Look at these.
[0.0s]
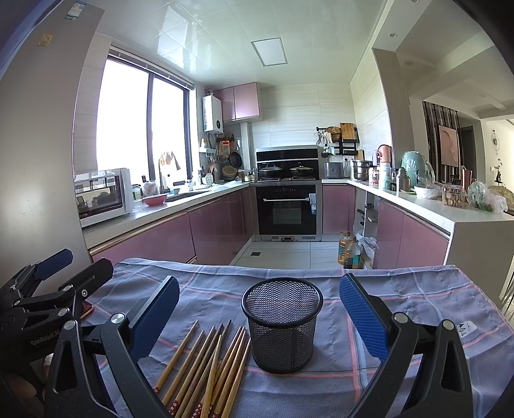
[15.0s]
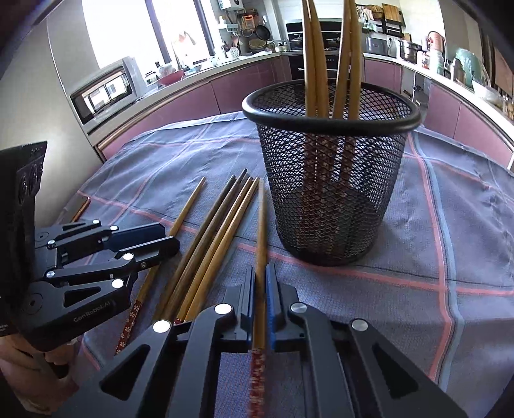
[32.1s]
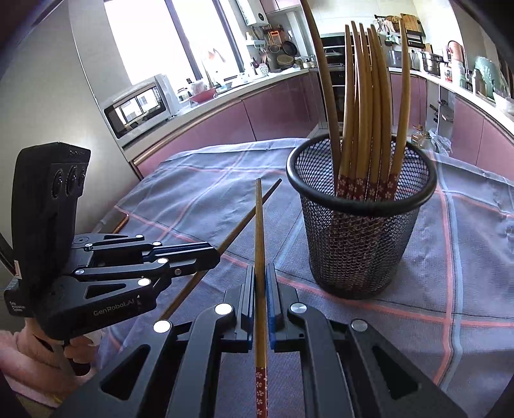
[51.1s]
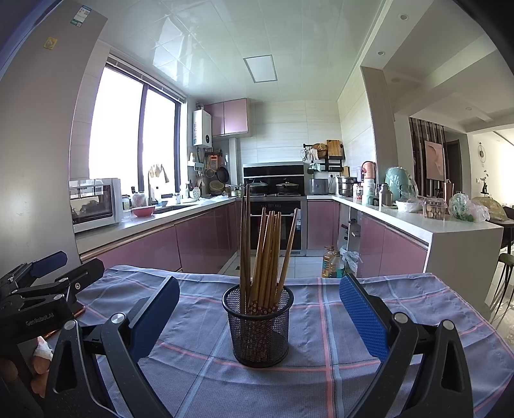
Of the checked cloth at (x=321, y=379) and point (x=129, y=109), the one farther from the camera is point (x=129, y=109).
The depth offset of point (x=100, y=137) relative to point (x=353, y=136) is -3.4 feet.
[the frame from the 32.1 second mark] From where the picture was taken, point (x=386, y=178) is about 0.4 feet away.
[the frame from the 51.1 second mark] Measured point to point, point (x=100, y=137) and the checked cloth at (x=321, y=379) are 6.1 feet apart.
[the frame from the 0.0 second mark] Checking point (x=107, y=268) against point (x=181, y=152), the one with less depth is point (x=107, y=268).
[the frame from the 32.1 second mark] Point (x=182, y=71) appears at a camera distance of 4.1 feet.
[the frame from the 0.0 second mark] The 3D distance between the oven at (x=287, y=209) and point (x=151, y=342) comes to 8.0 feet.
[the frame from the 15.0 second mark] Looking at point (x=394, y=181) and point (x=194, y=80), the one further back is point (x=194, y=80).
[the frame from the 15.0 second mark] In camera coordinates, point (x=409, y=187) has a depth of 0.5 feet.
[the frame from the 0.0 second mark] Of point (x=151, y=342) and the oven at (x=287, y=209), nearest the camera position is point (x=151, y=342).
